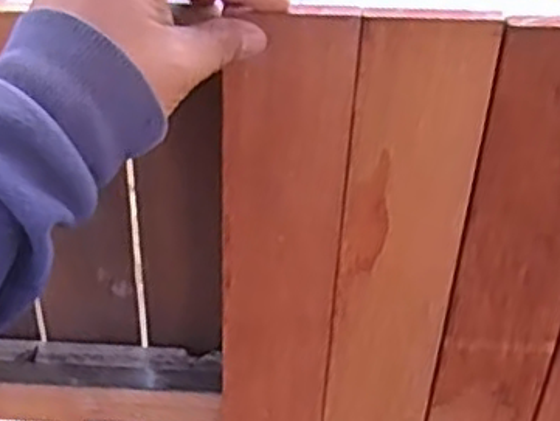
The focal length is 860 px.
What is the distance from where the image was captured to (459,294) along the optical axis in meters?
0.508

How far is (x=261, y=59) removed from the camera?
1.381ft

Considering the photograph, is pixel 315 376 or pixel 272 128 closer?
pixel 272 128

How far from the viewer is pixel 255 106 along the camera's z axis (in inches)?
17.20

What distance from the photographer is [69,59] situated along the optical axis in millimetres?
343

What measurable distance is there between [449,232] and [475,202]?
0.074 ft

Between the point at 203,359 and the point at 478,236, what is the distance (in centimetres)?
23.2

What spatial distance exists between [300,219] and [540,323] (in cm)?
15.9

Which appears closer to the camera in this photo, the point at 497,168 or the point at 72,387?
the point at 497,168

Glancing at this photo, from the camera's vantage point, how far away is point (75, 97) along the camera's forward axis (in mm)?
340

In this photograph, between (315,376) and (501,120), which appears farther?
(315,376)

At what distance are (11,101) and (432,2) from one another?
0.688ft

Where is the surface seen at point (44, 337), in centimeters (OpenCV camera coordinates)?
(-17.4, 9.4, 62.5)

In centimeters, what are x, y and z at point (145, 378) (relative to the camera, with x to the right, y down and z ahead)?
(-9.7, 12.1, 61.5)

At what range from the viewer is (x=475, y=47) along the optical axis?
0.418 metres

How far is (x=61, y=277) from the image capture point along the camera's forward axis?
1.980 feet

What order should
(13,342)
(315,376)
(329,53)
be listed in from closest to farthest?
(329,53)
(315,376)
(13,342)

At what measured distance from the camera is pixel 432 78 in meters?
0.428

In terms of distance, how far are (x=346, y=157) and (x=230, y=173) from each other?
6.2cm

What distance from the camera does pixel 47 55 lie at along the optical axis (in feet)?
1.127

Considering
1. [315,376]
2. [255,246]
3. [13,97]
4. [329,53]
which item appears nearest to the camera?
[13,97]

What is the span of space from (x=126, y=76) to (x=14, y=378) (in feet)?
1.056

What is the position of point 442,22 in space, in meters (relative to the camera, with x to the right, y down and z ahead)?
(0.076, -0.088, 0.413)
